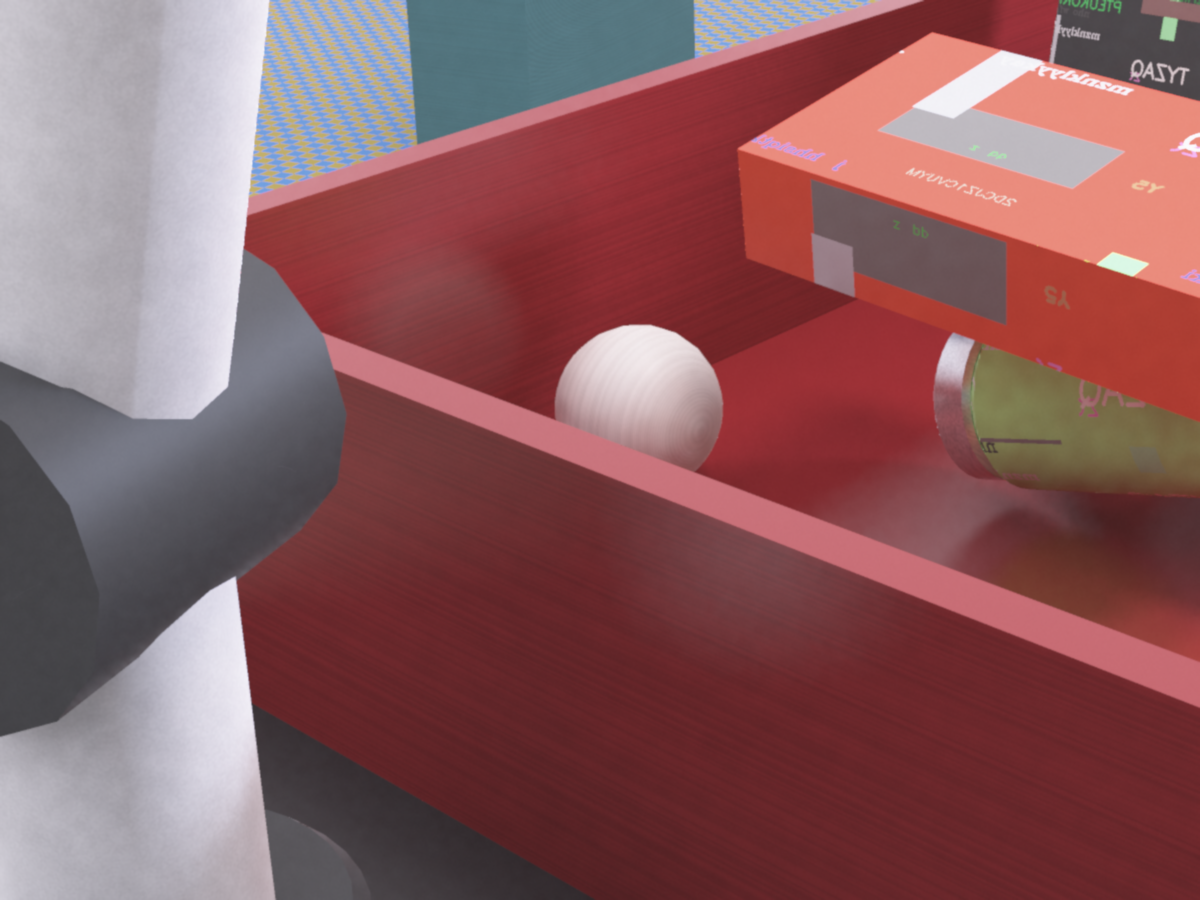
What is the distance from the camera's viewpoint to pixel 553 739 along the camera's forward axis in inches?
20.64

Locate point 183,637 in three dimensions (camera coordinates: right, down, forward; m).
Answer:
(-0.082, 0.037, 0.425)

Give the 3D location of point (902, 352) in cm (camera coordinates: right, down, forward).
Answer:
(11.8, -3.8, 83.7)

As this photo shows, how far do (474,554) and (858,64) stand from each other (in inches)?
15.51

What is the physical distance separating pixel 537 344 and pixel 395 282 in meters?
0.07

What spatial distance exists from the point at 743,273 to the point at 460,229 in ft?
0.50

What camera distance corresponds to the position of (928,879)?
1.463 feet

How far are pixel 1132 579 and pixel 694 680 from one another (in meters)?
0.24

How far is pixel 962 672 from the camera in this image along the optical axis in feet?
1.38

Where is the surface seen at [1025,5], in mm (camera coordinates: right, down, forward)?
(182, -190, 920)

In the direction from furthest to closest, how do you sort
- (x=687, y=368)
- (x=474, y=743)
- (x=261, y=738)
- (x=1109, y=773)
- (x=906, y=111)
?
(x=687, y=368), (x=906, y=111), (x=261, y=738), (x=474, y=743), (x=1109, y=773)

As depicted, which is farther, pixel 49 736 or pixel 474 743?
pixel 474 743

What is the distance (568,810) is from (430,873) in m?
0.04

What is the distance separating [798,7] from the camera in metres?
3.97

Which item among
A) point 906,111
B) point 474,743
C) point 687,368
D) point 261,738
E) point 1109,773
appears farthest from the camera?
point 687,368

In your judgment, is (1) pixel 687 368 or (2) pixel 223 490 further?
(1) pixel 687 368

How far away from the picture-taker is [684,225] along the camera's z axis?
79.9 cm

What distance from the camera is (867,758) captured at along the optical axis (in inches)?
17.60

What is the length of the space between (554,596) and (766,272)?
0.36 metres

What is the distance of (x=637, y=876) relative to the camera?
1.700 feet

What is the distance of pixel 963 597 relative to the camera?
0.42 meters

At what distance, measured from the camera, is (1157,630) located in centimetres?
63.7
